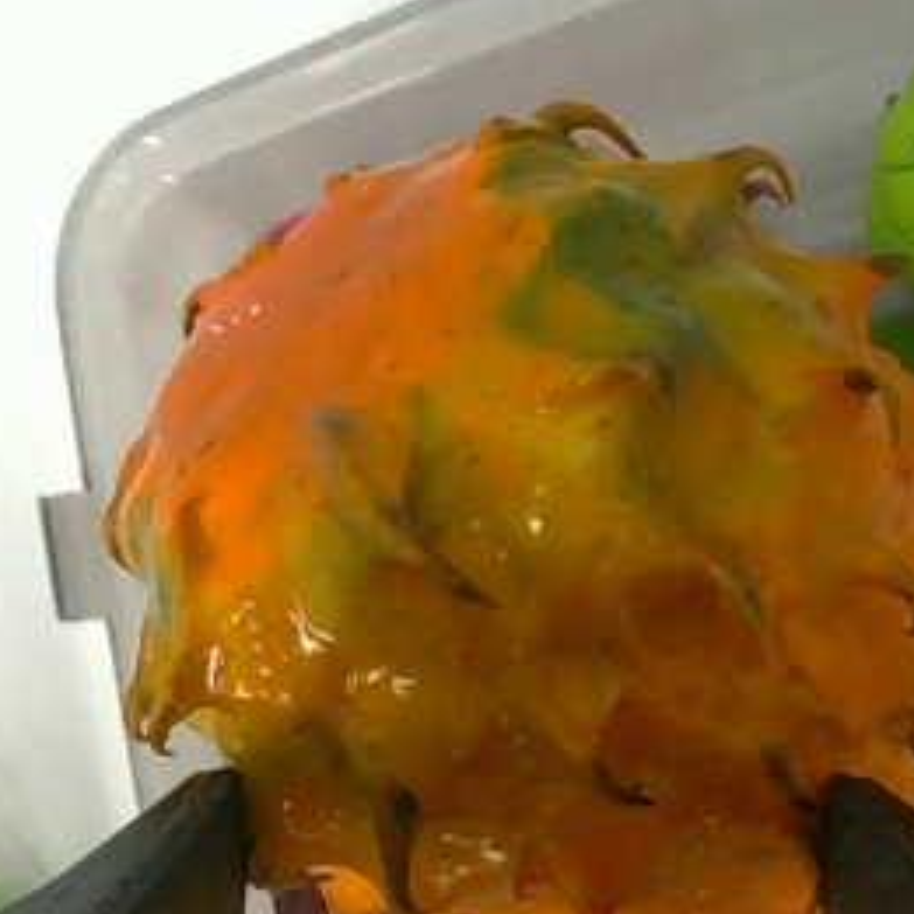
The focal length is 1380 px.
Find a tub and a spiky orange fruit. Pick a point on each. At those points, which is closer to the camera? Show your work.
Tub: at (117, 190), depth ≈ 35.3 cm
Spiky orange fruit: at (537, 541), depth ≈ 13.2 cm
Comparison: 13.2 < 35.3
Closer: spiky orange fruit
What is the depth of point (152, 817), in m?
0.127
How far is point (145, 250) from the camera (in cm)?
36.1
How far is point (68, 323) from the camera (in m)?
0.355
